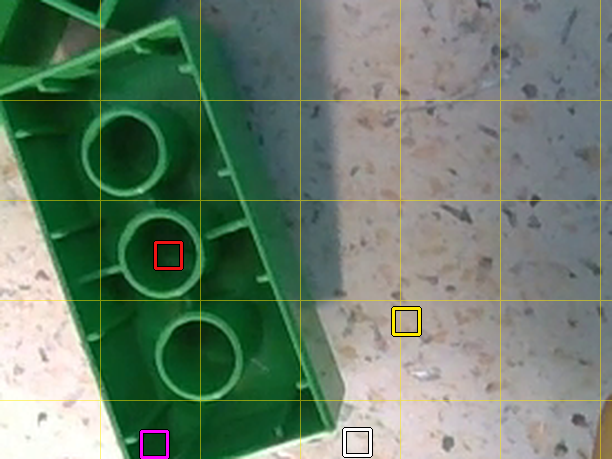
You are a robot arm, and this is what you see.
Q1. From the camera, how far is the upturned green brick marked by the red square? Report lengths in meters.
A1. 0.135m.

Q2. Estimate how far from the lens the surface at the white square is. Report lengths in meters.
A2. 0.151m.

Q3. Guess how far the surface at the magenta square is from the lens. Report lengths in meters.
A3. 0.134m.

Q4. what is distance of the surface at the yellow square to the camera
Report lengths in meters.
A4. 0.147m.

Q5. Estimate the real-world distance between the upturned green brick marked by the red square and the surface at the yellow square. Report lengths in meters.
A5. 0.041m.

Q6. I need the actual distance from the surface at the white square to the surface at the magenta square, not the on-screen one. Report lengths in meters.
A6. 0.036m.

